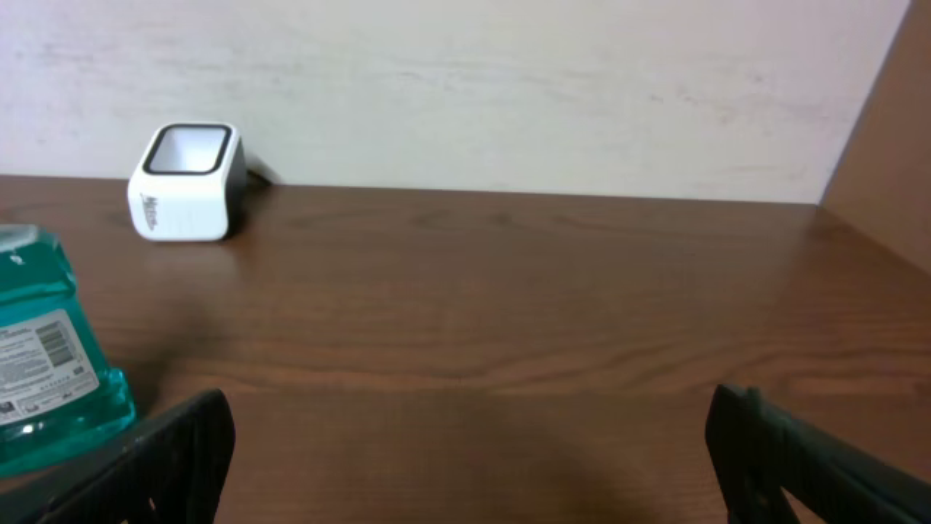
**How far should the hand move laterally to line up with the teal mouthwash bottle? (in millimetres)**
207 mm left

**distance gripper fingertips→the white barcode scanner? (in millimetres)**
445 mm

